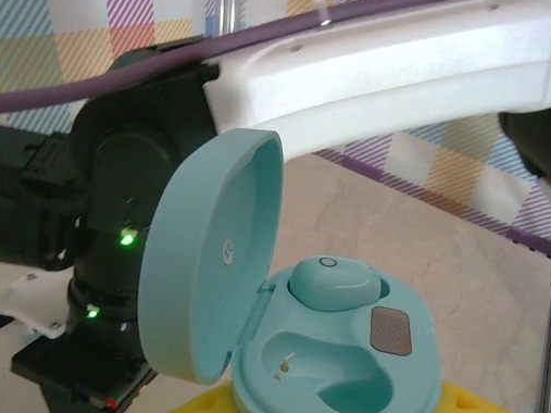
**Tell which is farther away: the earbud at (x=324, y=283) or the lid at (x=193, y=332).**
The more distant is the earbud.

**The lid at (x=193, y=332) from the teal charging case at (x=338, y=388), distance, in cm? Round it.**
Best guess: 3 cm.

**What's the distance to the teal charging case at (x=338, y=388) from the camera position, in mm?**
Around 81 mm.

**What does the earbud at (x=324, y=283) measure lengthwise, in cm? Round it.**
2 cm end to end.

